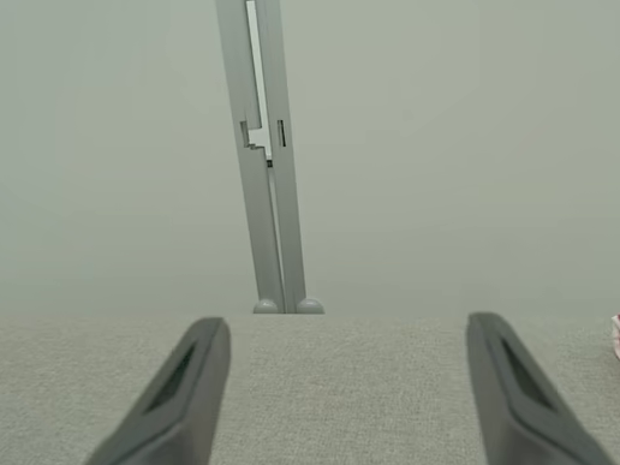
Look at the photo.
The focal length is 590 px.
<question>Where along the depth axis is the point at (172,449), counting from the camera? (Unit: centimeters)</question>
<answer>8.1cm</answer>
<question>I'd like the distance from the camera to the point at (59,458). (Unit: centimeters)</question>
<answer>34.9cm</answer>
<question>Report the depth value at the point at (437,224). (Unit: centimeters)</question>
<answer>81.0cm</answer>
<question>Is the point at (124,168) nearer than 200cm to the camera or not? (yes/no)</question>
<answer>Yes</answer>
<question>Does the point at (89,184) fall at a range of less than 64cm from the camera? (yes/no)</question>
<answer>No</answer>
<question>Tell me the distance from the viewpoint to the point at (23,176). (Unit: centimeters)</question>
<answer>90.3cm</answer>
